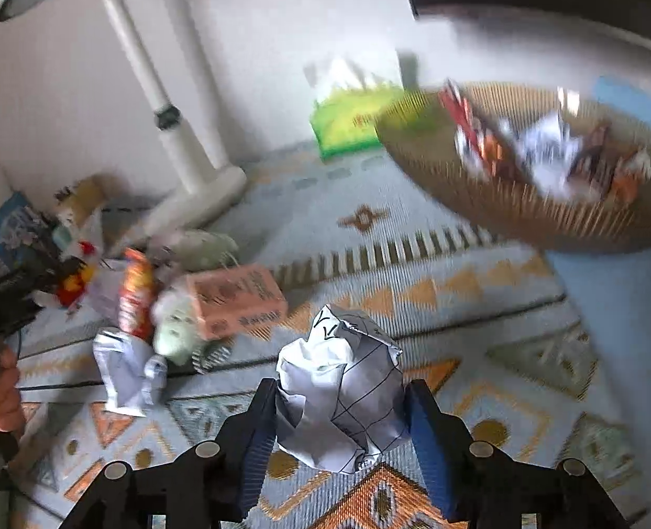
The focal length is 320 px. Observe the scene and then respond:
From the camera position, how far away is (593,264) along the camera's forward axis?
0.16 meters

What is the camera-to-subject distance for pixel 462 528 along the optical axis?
9.0cm

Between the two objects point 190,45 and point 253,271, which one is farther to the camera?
point 190,45

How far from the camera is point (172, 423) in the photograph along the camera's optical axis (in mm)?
172

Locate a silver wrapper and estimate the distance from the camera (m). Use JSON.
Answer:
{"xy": [127, 374], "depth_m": 0.184}

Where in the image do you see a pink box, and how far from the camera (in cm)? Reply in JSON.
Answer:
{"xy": [237, 300], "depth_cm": 19.4}

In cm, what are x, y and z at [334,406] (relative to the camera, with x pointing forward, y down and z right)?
(10.2, 4.8, 0.3)

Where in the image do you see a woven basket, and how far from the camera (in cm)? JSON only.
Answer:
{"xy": [509, 206], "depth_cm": 14.1}

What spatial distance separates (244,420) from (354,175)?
0.29 m

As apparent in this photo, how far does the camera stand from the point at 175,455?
0.15m

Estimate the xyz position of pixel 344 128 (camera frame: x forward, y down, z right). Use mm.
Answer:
(363, -163, 21)

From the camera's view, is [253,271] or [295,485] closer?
[295,485]

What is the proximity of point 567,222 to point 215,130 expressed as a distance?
471 millimetres

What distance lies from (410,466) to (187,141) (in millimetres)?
432

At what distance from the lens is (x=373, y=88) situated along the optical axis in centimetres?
37.2

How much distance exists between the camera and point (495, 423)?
12.0cm

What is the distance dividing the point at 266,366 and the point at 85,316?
11.68 inches

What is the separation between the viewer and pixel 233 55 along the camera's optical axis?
0.38m

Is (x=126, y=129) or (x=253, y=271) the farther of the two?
(x=126, y=129)

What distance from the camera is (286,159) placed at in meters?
0.44
